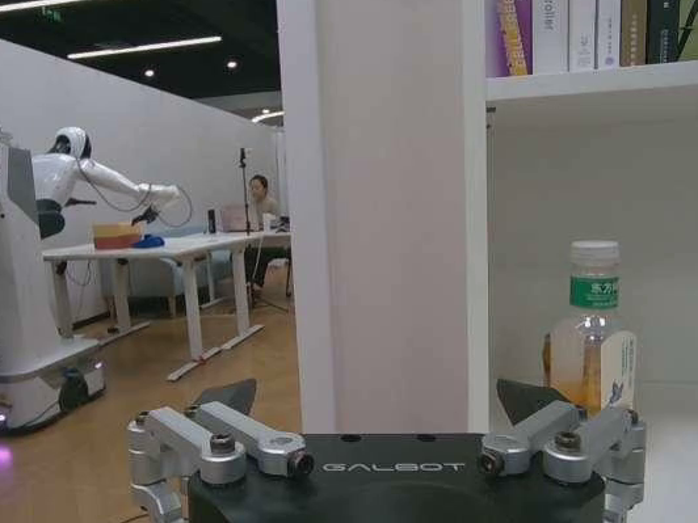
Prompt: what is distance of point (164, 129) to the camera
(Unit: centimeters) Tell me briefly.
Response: The distance from the camera to point (164, 129) is 572.6 cm.

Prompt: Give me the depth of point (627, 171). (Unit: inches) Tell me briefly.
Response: Point (627, 171) lies at roughly 24.3 in from the camera.

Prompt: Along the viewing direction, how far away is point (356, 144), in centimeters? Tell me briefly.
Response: The estimated depth of point (356, 144) from the camera is 70.7 cm.

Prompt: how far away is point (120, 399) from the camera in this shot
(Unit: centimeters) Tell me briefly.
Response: The depth of point (120, 399) is 266.7 cm.

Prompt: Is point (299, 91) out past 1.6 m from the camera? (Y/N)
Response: N.

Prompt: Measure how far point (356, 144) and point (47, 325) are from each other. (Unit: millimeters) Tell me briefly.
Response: Measured point to point, point (356, 144) and point (47, 325) are 2296 mm apart.

